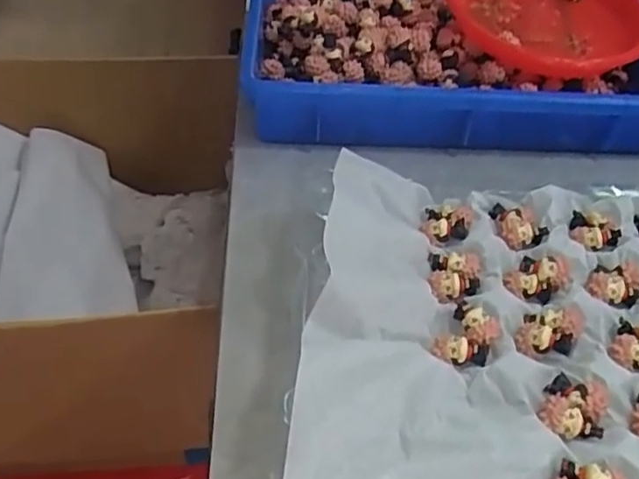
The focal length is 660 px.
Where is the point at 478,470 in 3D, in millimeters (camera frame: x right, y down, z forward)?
(72, 105, 298)

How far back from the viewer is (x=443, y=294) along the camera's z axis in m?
0.397

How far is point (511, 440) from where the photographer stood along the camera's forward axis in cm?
31.4

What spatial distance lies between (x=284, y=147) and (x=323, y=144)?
0.106ft

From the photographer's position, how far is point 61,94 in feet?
2.559

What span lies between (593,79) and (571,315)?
27.0 cm

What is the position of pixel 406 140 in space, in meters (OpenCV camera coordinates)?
(0.073, -0.083, 0.548)

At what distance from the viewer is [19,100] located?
2.579 ft

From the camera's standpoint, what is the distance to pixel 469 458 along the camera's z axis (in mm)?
302

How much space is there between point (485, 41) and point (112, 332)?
391 mm

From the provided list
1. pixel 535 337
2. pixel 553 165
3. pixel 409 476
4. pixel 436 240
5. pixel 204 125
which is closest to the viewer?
pixel 409 476

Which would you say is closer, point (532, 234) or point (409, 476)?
point (409, 476)

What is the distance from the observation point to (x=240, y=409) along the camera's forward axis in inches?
14.59

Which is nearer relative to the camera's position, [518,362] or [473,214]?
[518,362]

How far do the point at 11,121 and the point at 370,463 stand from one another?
0.691 m

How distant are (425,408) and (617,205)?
0.225 metres

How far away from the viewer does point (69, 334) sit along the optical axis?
46.8 cm

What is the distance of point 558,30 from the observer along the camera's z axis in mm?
592

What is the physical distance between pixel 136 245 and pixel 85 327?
0.300 meters

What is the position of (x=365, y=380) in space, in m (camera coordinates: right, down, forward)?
(0.023, 0.070, 0.329)

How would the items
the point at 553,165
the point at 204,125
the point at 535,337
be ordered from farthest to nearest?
the point at 204,125 > the point at 553,165 > the point at 535,337

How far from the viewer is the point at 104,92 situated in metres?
0.776

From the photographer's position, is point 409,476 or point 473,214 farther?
point 473,214
